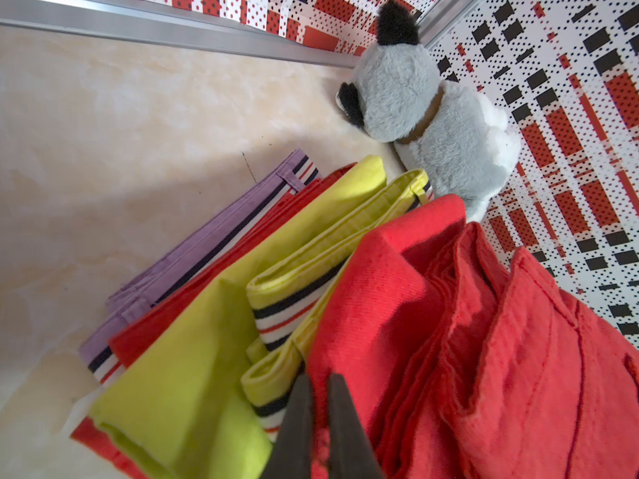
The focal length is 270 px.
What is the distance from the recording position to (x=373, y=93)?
317mm

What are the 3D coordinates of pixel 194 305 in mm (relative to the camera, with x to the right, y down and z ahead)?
(-54, 26, 115)

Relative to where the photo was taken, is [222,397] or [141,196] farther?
[141,196]

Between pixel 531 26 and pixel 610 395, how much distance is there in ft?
1.556

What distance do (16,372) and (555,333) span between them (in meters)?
0.278

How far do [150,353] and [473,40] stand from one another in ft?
1.939

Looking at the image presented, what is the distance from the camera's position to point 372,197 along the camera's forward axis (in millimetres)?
209

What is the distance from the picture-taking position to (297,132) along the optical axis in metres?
0.286

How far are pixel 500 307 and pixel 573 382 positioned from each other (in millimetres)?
57

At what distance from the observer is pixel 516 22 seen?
16.04 inches

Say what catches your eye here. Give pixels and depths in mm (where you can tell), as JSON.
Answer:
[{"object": "grey-white plush toy", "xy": [428, 116], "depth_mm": 331}, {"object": "red trousers", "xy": [428, 331]}]

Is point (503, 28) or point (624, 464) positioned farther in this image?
point (503, 28)

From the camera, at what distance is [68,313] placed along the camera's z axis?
0.453 ft

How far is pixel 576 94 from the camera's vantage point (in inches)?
15.38

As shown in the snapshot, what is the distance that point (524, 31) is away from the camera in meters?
0.405

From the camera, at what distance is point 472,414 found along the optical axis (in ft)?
0.316

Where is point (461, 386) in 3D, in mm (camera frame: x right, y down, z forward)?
(56, 54, 107)

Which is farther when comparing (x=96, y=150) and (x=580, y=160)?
(x=580, y=160)
